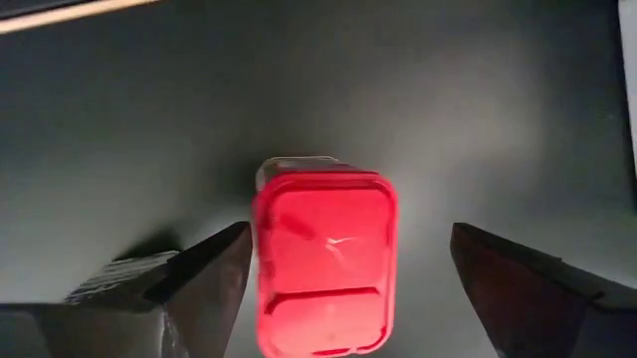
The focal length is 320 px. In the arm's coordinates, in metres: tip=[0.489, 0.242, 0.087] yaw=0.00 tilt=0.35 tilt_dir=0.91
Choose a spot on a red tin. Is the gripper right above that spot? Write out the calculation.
Red tin: at (325, 261)
Where the gripper would land: (350, 231)
Error right in the picture ≈ -0.009 m
Error up in the picture ≈ -0.010 m
Picture right, in the arm's axes = (cos(yaw), sin(yaw)) = (cos(0.00), sin(0.00)) = (1.000, 0.000)
Picture up, in the arm's axes = (-sin(yaw), cos(yaw)) = (0.000, 1.000)
Move = error right × picture right + error up × picture up = -0.009 × (1.000, 0.000) + (-0.010) × (0.000, 1.000) = (-0.009, -0.010) m
New position = tip + move = (0.489, 0.242) + (-0.009, -0.010) = (0.480, 0.232) m
Length of the move = √((-0.009)² + (-0.010)²) = 0.013 m
Lined up (within 0.02 m)? 0.013 < 0.02, so yes
